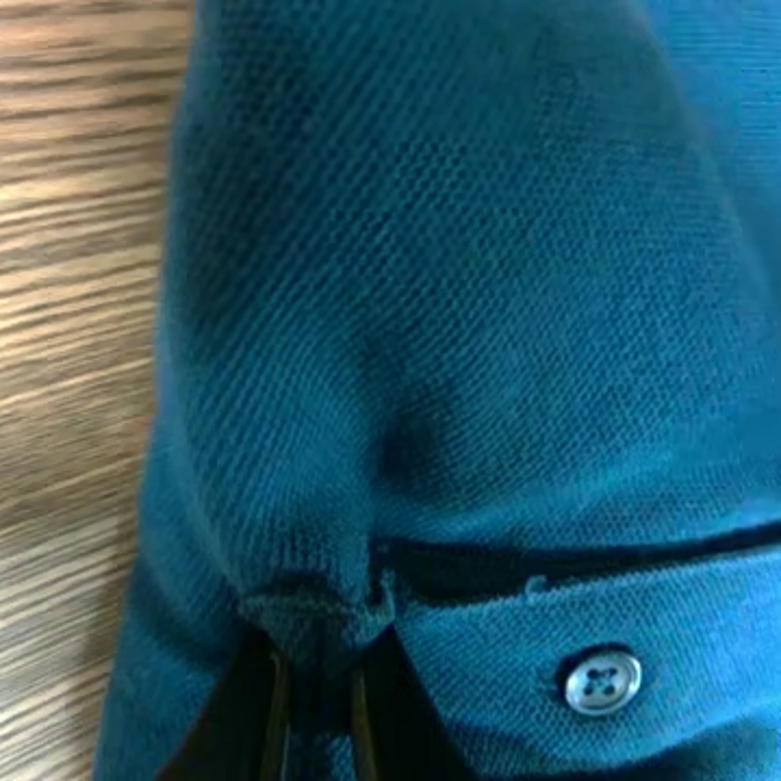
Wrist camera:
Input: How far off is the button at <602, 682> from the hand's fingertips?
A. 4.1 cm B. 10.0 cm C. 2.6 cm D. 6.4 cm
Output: A
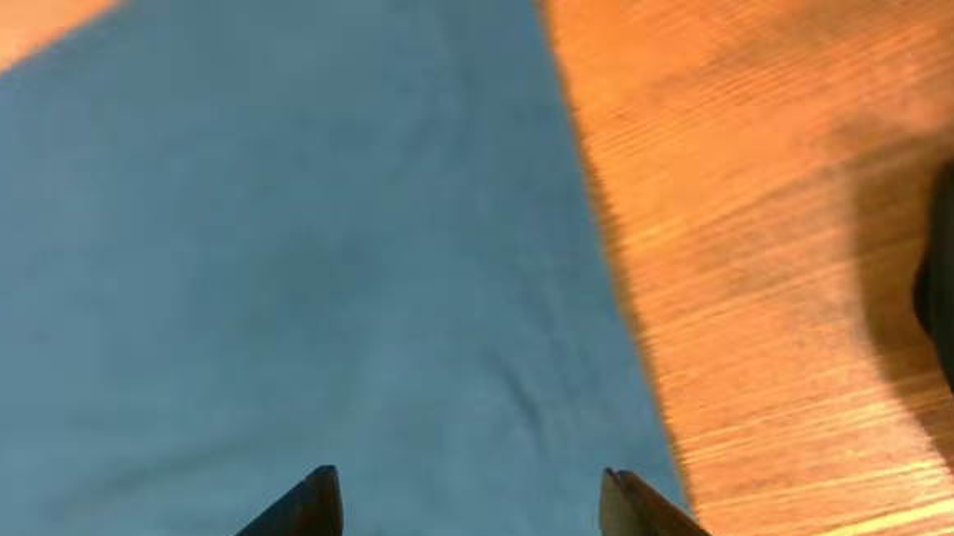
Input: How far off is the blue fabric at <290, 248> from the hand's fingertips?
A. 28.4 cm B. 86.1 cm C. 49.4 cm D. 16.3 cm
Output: D
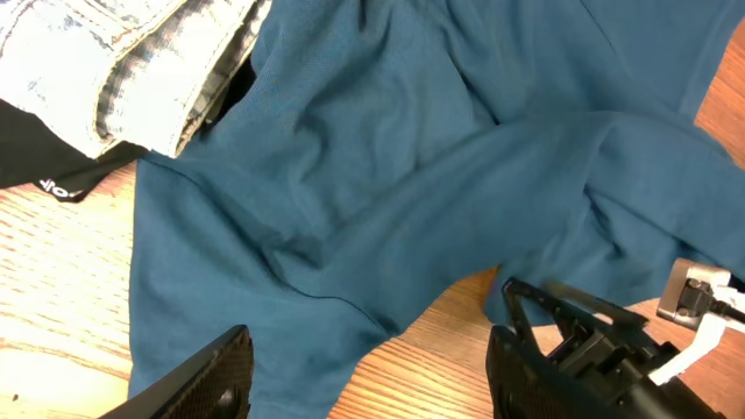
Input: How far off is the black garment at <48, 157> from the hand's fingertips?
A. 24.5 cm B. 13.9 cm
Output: A
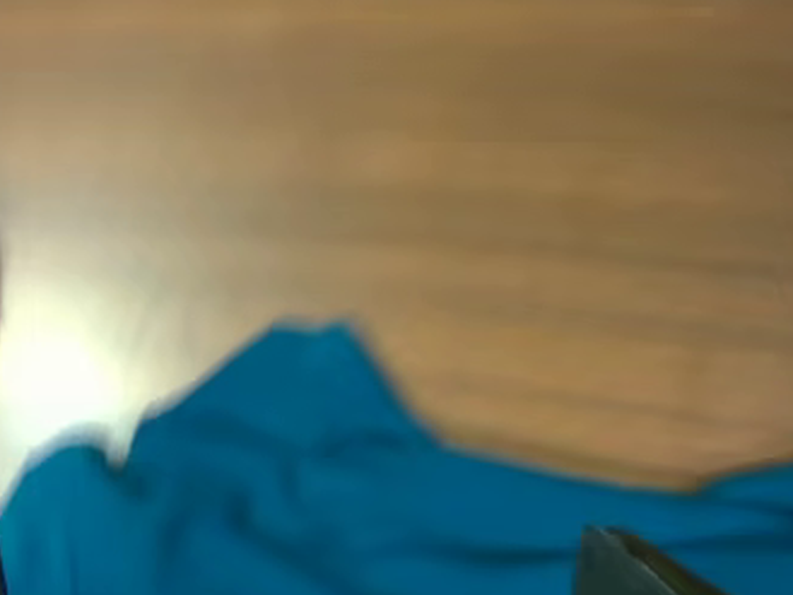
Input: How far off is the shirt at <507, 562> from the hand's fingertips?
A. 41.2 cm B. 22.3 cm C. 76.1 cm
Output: A
